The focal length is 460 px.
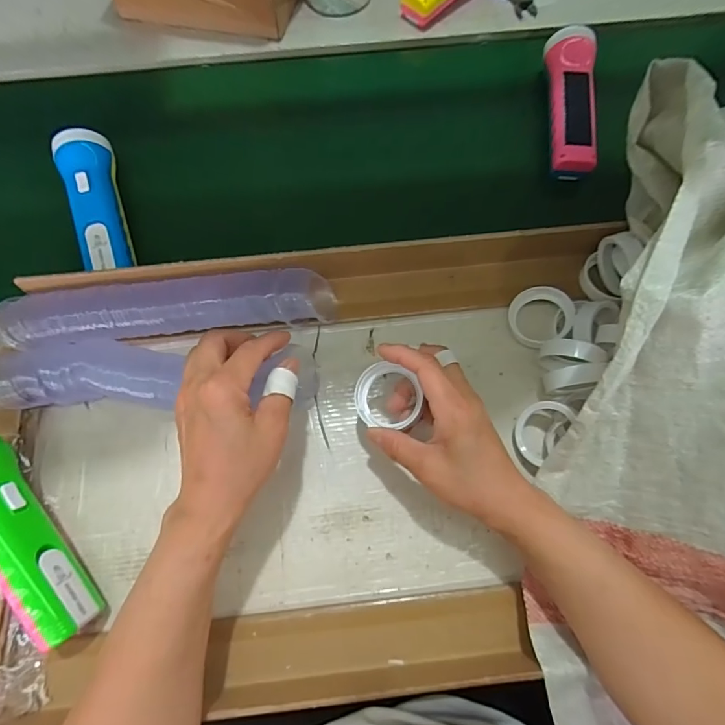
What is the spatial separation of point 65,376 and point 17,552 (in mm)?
131

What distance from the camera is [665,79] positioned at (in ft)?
1.13

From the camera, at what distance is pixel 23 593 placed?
316 mm

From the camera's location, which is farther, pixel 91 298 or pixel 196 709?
pixel 91 298

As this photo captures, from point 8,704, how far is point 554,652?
0.39 metres

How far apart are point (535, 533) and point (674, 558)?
9.4 cm

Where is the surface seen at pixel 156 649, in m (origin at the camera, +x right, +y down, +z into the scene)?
(-0.114, 0.159, 0.254)

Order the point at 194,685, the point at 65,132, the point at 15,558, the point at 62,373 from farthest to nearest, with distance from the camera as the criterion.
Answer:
the point at 65,132
the point at 62,373
the point at 15,558
the point at 194,685

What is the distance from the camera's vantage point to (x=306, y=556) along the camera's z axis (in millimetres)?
368

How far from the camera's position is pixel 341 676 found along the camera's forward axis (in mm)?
337

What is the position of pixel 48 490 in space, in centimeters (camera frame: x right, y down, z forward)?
(-25.9, 10.6, 37.9)

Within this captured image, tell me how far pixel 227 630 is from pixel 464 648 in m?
0.18

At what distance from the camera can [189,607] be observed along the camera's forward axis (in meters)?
0.27

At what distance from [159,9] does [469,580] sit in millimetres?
706

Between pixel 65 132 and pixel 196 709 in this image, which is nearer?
pixel 196 709

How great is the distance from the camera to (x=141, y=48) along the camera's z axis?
54.5 centimetres

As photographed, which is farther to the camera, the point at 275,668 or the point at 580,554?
the point at 275,668

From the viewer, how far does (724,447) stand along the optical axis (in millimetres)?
262

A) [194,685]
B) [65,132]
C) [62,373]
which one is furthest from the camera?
[65,132]

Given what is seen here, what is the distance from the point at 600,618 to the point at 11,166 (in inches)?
30.59

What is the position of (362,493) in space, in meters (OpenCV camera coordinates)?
(0.000, 0.109, 0.380)

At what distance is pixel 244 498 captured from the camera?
282 millimetres

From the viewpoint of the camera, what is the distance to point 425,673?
0.34 m
